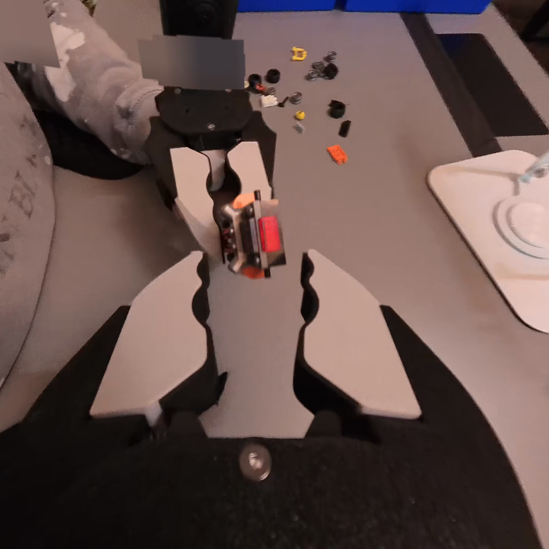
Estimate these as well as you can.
<question>Not the pixel distance, the real one: how far is the point at (169, 305) from the point at (340, 301)? Give it in centimeters.</question>
<answer>5.9 cm.</answer>
<question>What's the depth of the point at (340, 301) in this frame? Give it in centimeters.</question>
<answer>9.6 cm.</answer>
<question>Which one's further back, the point at (453, 204) or the point at (544, 537)?</question>
<answer>The point at (453, 204).</answer>
<question>How far does the point at (169, 305) lie from the point of view of this shot? Give it in centimeters.</question>
<answer>9.0 cm.</answer>
<question>Say the depth of the point at (429, 60). Give it in centimeters.</question>
<answer>48.2 cm.</answer>
<question>camera to the point at (81, 262) distance pls
Give it in centimeters.</question>
<answer>27.7 cm.</answer>
